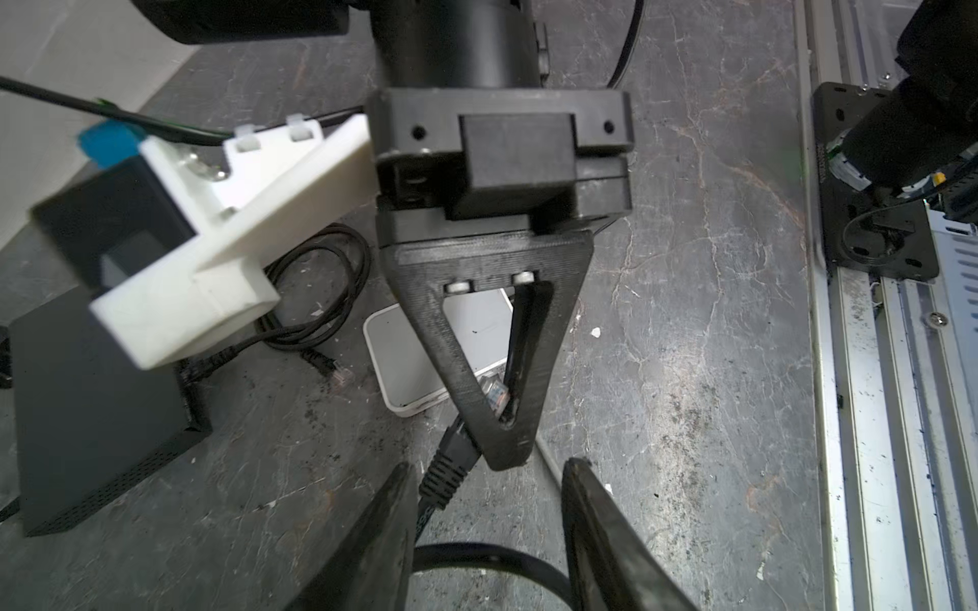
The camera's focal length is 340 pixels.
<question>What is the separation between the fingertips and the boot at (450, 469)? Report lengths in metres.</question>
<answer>0.029 m</answer>
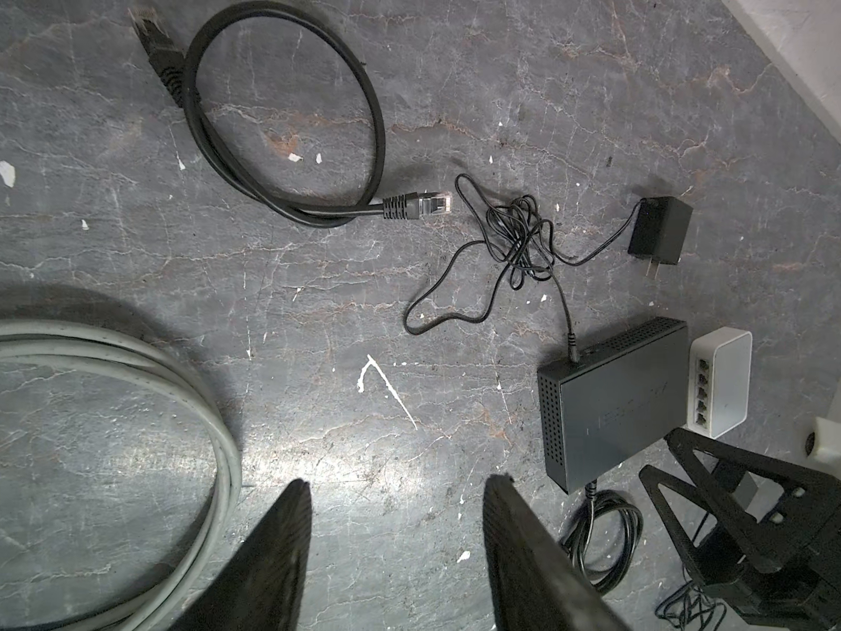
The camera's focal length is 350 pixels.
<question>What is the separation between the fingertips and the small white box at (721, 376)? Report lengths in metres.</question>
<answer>0.446 m</answer>
